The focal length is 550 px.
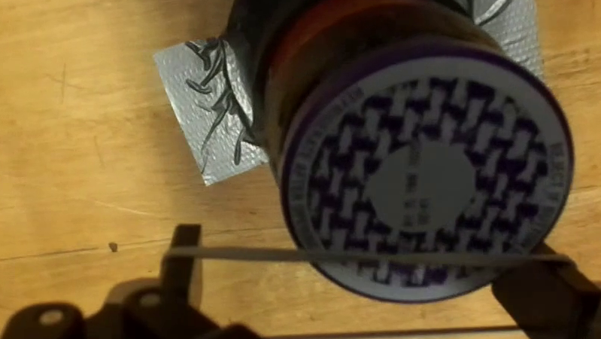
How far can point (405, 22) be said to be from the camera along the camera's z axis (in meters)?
0.14

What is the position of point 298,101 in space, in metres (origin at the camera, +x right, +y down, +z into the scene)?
(-0.001, -0.017, 0.136)

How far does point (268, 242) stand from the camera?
0.29 m

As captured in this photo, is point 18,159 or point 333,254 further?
point 18,159

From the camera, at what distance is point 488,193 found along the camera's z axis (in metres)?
0.13

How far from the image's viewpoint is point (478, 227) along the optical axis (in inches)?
5.39

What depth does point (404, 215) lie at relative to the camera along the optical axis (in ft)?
0.44

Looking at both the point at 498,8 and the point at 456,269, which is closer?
the point at 456,269

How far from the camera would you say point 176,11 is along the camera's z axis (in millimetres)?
238

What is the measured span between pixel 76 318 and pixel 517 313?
0.373 feet

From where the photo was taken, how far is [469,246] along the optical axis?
0.14m

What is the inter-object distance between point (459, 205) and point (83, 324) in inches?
3.44

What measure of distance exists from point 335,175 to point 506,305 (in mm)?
70

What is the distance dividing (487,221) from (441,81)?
1.50 inches

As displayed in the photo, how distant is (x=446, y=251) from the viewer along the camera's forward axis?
0.459ft

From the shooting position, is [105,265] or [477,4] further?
[105,265]

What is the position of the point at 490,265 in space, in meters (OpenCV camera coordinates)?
(0.047, 0.024, 0.143)

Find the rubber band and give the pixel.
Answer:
(244, 254)
